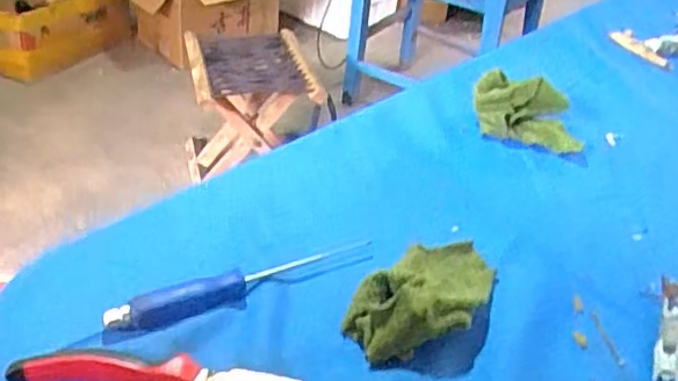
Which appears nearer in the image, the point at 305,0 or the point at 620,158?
the point at 620,158

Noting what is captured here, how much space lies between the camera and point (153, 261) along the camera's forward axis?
470 mm

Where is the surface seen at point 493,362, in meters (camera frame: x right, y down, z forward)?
(0.099, 0.110, 0.444)

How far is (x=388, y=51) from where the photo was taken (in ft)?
7.706

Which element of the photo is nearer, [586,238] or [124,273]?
[124,273]

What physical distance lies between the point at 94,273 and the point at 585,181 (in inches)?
16.83

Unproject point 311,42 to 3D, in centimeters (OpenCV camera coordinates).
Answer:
(-9.4, -50.8, 239.4)

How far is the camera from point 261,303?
46.9 cm

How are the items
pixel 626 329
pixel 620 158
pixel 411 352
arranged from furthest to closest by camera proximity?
1. pixel 620 158
2. pixel 626 329
3. pixel 411 352

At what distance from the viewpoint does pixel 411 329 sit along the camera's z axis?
42.8 centimetres

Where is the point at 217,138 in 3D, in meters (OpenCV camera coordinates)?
(-0.287, -0.122, 1.652)

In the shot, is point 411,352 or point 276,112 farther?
point 276,112

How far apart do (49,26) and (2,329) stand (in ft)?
5.693

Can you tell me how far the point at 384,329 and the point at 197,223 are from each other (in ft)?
0.552

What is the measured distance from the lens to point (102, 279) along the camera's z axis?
45.5 cm

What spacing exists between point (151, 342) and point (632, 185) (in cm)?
44.4

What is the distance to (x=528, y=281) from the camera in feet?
1.689

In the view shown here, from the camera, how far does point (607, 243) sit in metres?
0.560

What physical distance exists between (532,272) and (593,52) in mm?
452

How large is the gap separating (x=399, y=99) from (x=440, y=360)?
1.173ft

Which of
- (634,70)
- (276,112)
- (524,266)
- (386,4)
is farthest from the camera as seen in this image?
(386,4)

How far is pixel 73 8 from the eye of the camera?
2.120 metres

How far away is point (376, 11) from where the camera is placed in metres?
2.593
